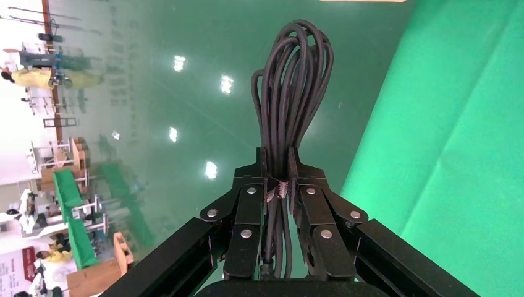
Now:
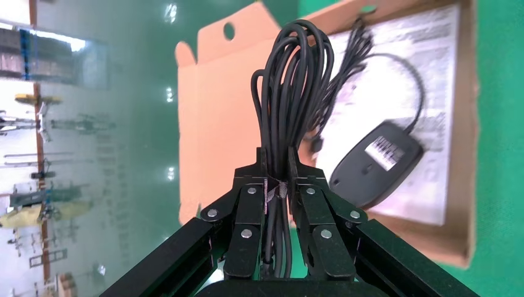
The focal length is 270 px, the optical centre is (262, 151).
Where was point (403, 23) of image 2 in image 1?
out of view
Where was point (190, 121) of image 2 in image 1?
out of view
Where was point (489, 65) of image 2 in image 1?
out of view
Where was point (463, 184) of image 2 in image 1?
out of view
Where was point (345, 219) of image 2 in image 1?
on the gripper
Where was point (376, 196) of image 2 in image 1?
out of view
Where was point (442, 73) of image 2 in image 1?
out of view
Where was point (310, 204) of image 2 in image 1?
on the gripper
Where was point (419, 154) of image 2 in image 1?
out of view
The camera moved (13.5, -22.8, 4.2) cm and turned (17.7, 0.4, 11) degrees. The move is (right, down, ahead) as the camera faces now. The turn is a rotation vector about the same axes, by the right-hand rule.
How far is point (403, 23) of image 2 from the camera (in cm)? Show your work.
Same point in image 1: out of view, so can't triangulate
Depth by eye ≈ 25.9 cm
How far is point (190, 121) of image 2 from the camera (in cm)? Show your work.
Same point in image 1: out of view, so can't triangulate
Depth by eye ≈ 44.2 cm
